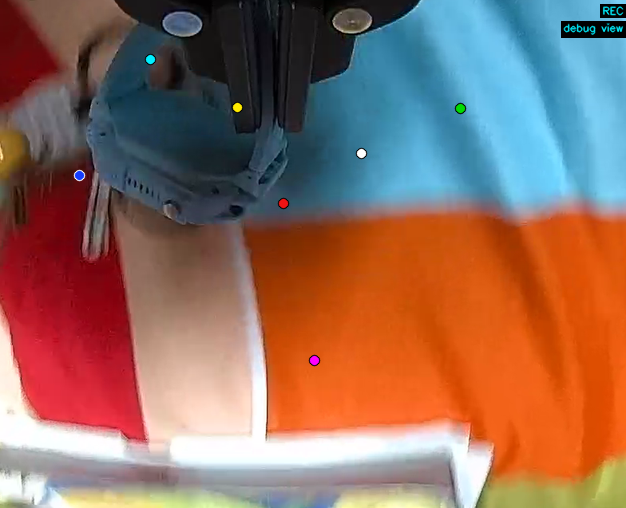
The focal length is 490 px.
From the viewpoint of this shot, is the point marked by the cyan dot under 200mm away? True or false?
True
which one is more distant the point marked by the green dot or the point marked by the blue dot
point marked by the blue dot
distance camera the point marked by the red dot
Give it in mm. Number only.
245
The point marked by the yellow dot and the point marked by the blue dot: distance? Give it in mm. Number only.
195
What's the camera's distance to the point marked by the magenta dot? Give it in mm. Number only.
274
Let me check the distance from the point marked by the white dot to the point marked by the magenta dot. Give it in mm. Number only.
119
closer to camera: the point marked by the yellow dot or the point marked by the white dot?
point marked by the yellow dot
